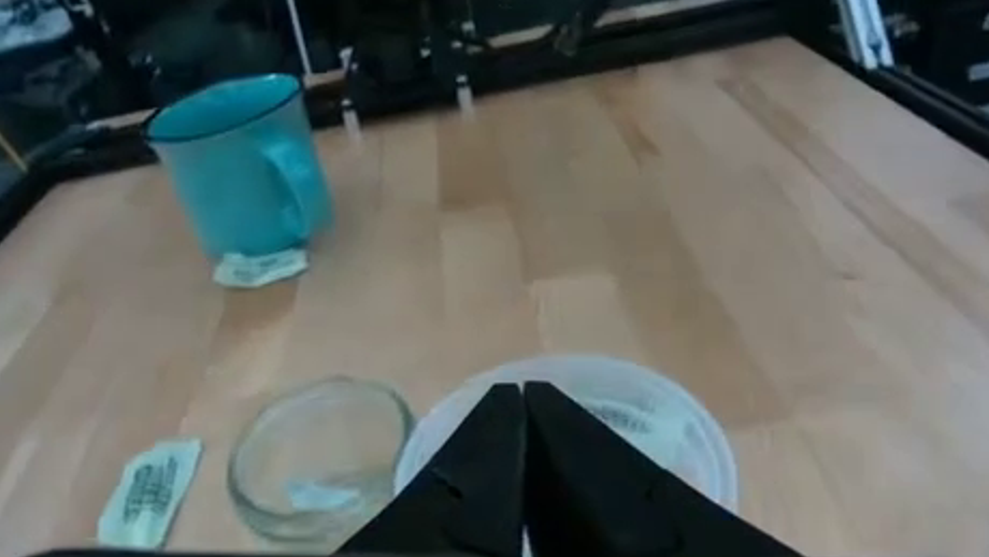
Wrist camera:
The teal ceramic mug seen at (231, 140) is approximately 9 cm in width.
From the lens, the teal ceramic mug seen at (231, 140) is about 42 cm away.
